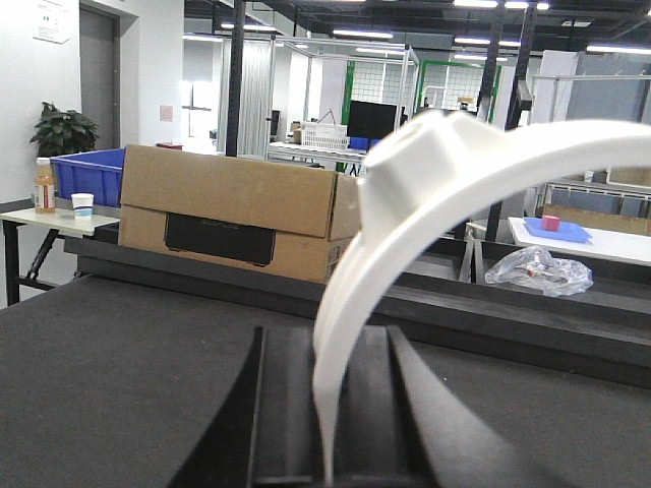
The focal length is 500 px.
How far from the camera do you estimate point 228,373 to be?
78.4 cm

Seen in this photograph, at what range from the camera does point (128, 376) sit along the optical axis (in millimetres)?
756

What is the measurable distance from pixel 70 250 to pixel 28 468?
644 millimetres

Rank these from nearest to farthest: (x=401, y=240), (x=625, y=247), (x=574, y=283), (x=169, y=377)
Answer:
(x=401, y=240)
(x=169, y=377)
(x=574, y=283)
(x=625, y=247)

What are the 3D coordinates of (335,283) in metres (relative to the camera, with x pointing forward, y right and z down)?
(0.106, 0.002, 0.012)

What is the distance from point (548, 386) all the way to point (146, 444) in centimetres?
62.6

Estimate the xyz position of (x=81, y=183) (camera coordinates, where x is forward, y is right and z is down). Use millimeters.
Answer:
(1767, -837, -155)

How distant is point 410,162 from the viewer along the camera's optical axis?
0.088 meters

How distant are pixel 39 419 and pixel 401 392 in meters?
0.703

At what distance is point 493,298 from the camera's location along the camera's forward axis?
45.13 inches

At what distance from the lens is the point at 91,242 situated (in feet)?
3.644

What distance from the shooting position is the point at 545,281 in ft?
5.075

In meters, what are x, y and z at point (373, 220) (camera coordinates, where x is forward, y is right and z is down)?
(0.097, 0.010, -0.002)

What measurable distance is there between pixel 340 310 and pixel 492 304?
112.7cm

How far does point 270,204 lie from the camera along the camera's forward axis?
102.0cm

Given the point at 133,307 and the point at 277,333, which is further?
the point at 133,307

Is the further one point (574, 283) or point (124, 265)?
point (574, 283)

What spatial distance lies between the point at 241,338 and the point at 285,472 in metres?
0.862

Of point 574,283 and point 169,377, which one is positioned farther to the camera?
point 574,283

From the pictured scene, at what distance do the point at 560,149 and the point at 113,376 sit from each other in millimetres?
793

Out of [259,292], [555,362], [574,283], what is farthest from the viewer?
[574,283]

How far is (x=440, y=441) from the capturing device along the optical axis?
7.3 centimetres

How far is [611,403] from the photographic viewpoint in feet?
2.649
